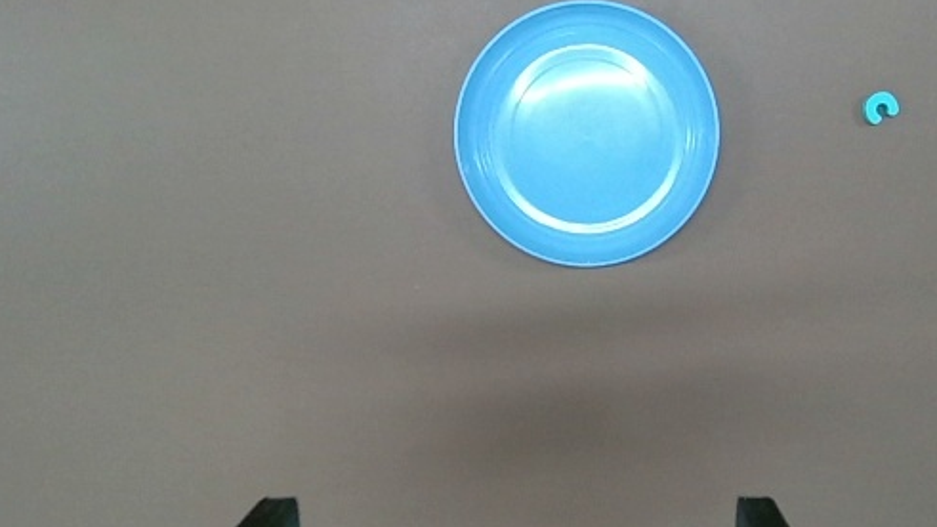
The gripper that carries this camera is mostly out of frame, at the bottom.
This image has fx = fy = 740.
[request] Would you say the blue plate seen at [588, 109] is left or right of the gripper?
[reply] right
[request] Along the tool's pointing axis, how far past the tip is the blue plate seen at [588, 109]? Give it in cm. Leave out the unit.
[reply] 41.5
